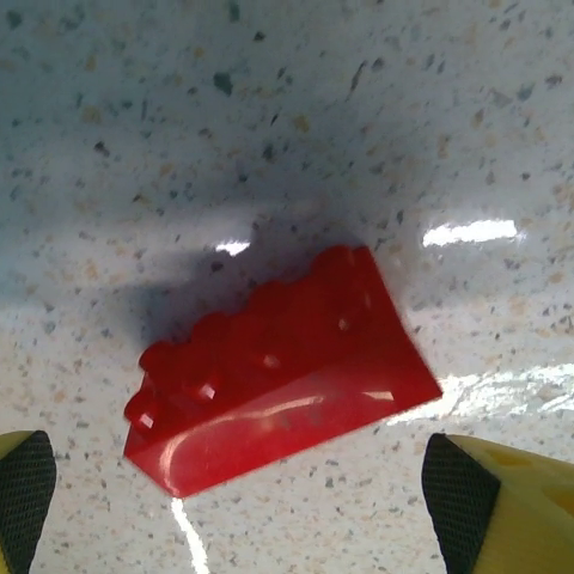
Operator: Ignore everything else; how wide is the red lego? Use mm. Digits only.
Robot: 32
